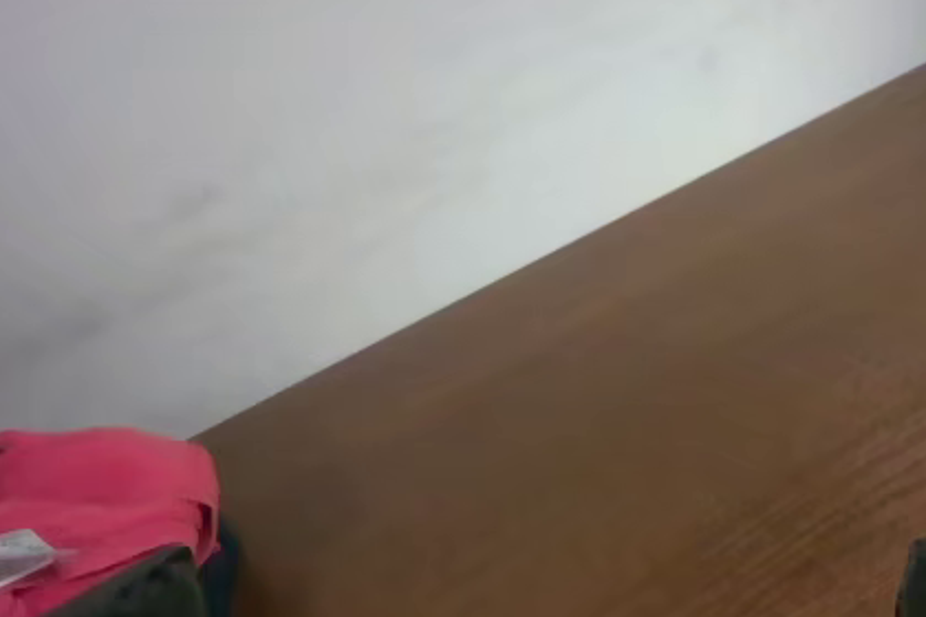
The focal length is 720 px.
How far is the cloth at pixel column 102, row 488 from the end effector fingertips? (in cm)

Roughly 33.0 cm.

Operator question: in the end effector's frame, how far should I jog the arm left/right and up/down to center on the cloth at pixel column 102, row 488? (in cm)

21.8 cm to the left, 14.6 cm down.

